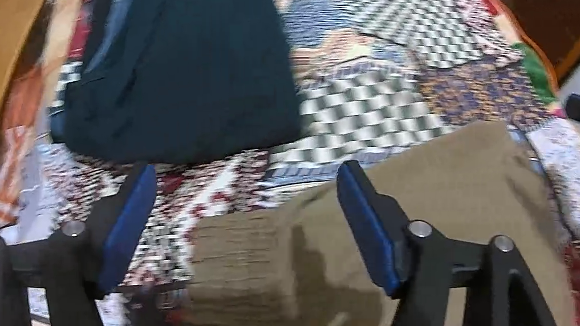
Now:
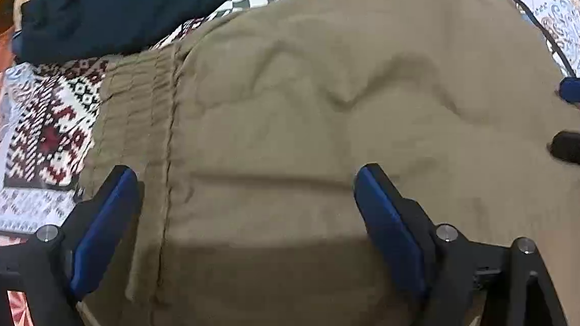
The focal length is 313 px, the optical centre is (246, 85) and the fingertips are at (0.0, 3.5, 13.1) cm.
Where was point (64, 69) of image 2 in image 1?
[108, 164]
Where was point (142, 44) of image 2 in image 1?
[197, 161]
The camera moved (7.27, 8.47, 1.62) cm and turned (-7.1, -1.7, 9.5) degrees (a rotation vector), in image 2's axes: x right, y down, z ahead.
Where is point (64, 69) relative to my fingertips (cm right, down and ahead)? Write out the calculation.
Same point in image 1: (108, 164)
Lens distortion: too large to triangulate
Estimated depth ~ 29.7 cm
Right of the camera ~ -19.8 cm
Down from the camera ~ -1.8 cm
Offset = (right, down, depth) - fingertips = (-19.8, -1.8, 29.7) - (0.0, 3.5, 13.1) = (-19.8, -5.3, 16.6) cm
Between the fingers? no
